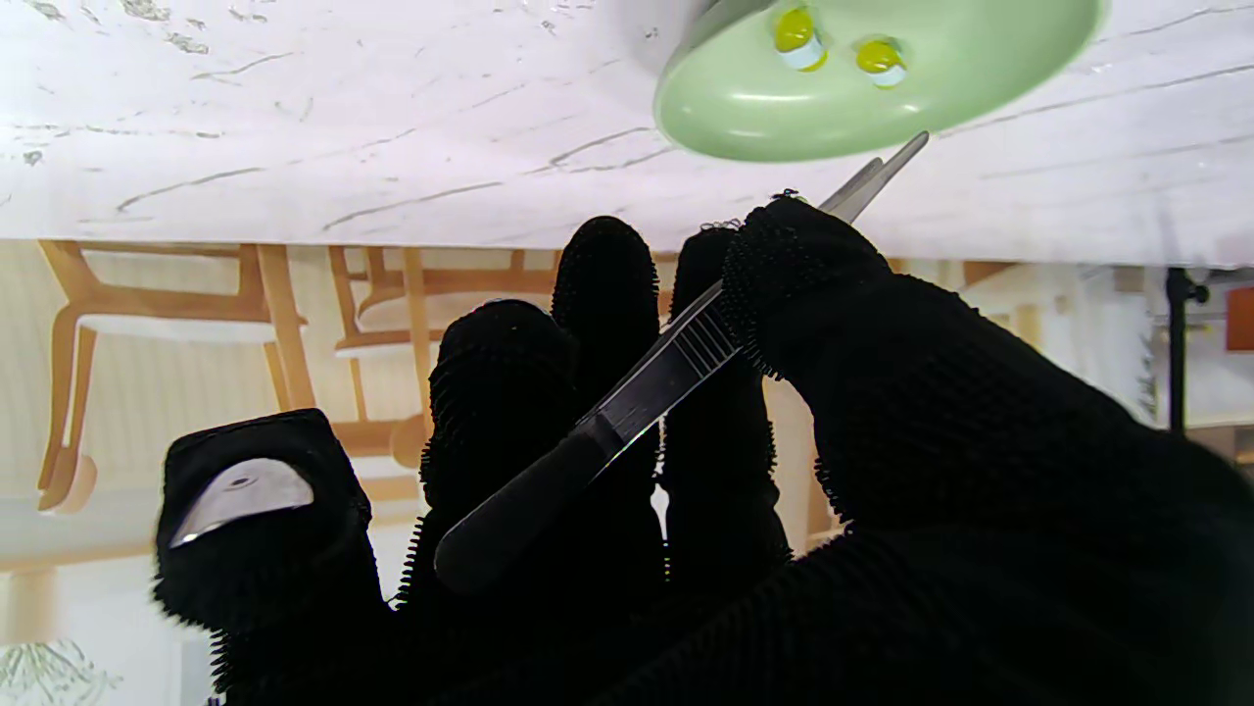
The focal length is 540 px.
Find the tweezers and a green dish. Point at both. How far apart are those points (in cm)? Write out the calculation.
Tweezers: at (503, 526), depth ≈ 8.7 cm
Green dish: at (742, 109), depth ≈ 15.9 cm
Gap in the image plane ≈ 11.6 cm
Depth gap = 15.9 - 8.7 = 7.2 cm
Distance = √(gap in the image plane² + depth gap²) = √(11.6² + 7.2²) = 13.7 cm
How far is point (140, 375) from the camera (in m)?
0.392
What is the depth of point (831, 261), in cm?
7.7
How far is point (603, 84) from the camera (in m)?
0.167
